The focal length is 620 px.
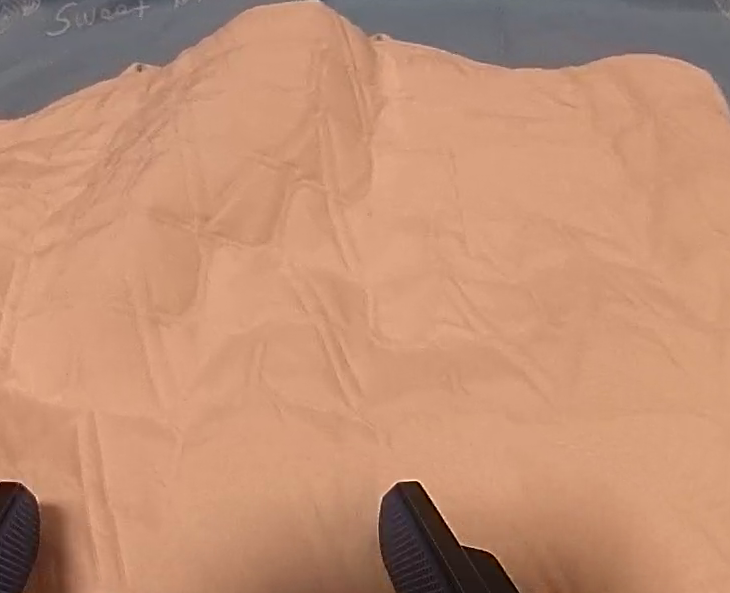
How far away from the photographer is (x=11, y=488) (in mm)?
92

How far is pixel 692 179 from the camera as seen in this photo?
0.17m

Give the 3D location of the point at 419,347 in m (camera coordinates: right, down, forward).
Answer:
(0.012, 0.011, 0.134)

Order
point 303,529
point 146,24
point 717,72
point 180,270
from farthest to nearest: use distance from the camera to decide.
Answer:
point 146,24, point 717,72, point 180,270, point 303,529

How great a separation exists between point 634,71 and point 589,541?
16.4 cm

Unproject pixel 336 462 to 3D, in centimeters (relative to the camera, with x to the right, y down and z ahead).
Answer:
(-0.5, 3.1, 11.3)

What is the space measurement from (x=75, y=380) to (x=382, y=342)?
0.07 metres

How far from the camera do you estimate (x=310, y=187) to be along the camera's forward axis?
0.519 feet

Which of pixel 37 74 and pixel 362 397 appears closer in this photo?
pixel 362 397

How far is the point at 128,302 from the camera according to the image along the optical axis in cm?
13.5

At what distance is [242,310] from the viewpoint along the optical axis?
135mm

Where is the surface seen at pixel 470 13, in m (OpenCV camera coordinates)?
(0.060, -0.144, 0.293)

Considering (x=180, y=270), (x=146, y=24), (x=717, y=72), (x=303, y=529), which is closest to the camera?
(x=303, y=529)

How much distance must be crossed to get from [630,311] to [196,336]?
0.10 metres

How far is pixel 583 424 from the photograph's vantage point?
0.12 meters

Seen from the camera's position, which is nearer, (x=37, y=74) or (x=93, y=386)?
(x=93, y=386)

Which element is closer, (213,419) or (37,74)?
(213,419)

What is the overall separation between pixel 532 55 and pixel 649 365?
7.17 inches

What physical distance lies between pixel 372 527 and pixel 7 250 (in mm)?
124

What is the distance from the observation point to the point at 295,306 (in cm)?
13.7

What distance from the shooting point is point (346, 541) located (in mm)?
104

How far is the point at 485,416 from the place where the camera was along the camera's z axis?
12.2 centimetres
